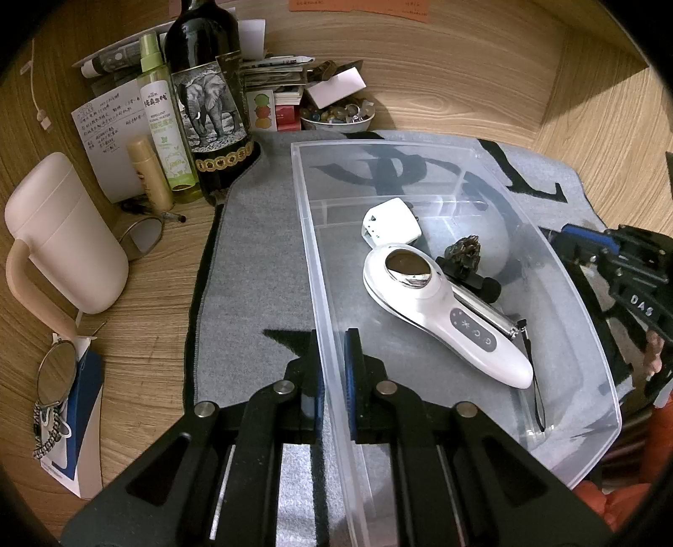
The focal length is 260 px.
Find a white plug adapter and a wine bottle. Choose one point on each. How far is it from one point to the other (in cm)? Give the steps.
White plug adapter: at (390, 223), depth ≈ 18.8 cm
Wine bottle: at (210, 96), depth ≈ 16.1 cm
Gap across the image ≈ 18.4 cm
Depth gap = 18.8 - 16.1 = 2.7 cm
Distance = √(gap across the image² + depth gap²) = √(18.4² + 2.7²) = 18.6 cm
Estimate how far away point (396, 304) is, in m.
0.151
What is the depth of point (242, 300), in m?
0.186
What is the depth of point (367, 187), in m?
0.213
